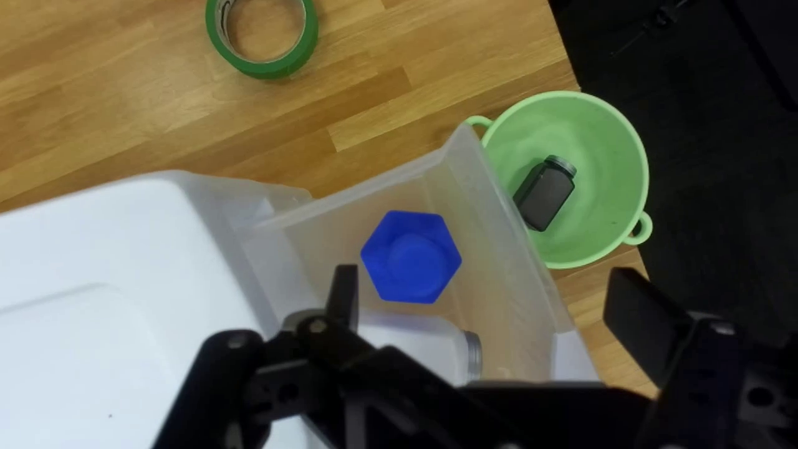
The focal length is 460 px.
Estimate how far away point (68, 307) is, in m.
0.150
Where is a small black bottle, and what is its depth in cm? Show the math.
Position in the image: (543, 194)
Opposite edges: (525, 178), (562, 204)
Size in the image = √((562 − 525)² + (204 − 178)²) = 45 px
Physical size ≈ 4.2 cm
Depth = focal length × physical size ÷ size in the image = 460 × 4.2 ÷ 45 = 42.9 cm
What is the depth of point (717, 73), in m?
1.251
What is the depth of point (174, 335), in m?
0.148
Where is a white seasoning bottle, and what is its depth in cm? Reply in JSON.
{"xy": [417, 339], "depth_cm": 19.6}
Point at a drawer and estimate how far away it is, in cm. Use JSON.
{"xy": [514, 306], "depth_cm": 20.4}
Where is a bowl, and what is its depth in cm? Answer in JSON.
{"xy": [605, 186], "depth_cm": 45.2}
